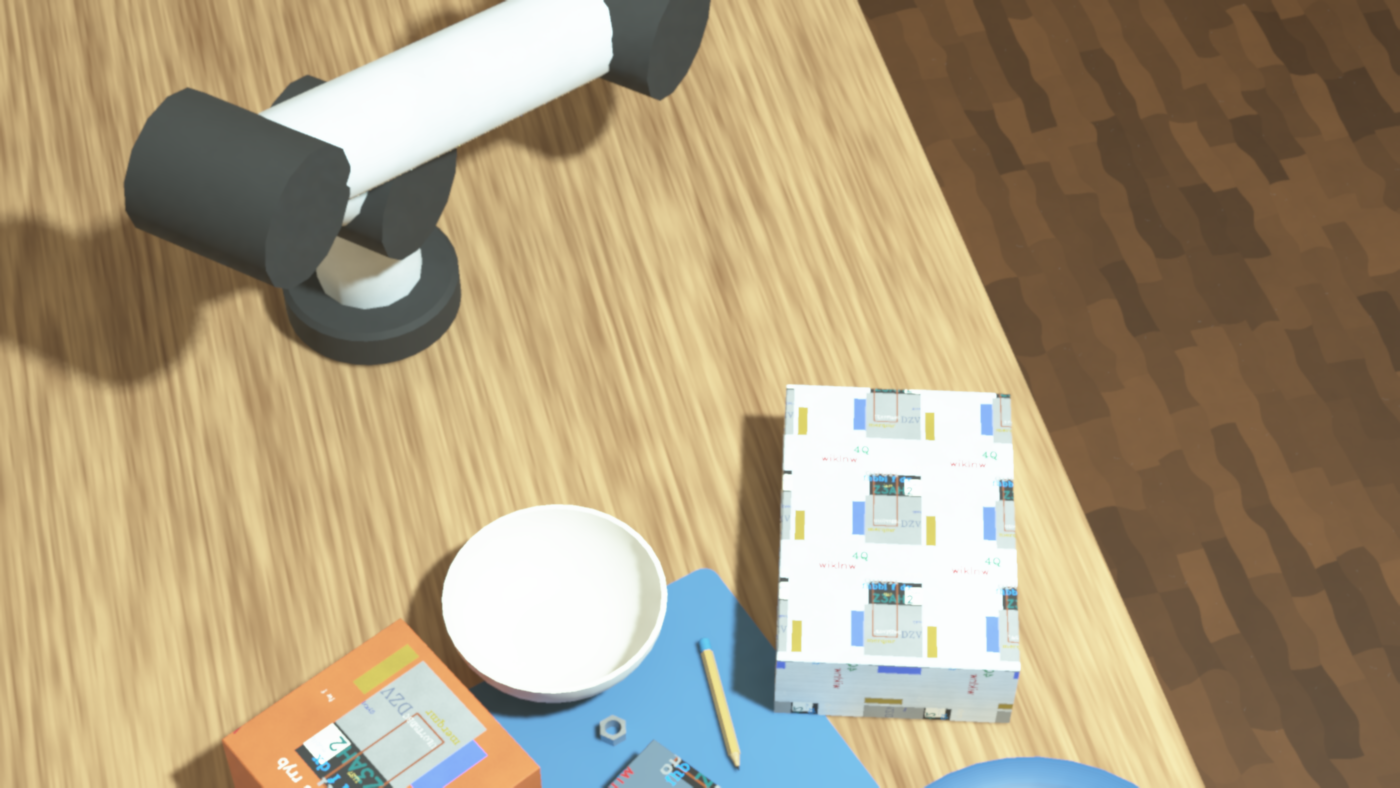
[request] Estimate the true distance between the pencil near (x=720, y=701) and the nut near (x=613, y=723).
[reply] 0.2 ft
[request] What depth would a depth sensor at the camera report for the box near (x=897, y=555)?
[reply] 5.3 ft
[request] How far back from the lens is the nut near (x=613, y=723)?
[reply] 5.3 ft
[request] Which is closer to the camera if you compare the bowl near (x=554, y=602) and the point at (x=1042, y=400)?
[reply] The bowl near (x=554, y=602)
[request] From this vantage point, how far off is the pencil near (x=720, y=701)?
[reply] 5.3 ft
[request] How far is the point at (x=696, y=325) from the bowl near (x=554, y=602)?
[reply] 0.8 ft
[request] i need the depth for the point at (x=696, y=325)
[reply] 6.0 ft
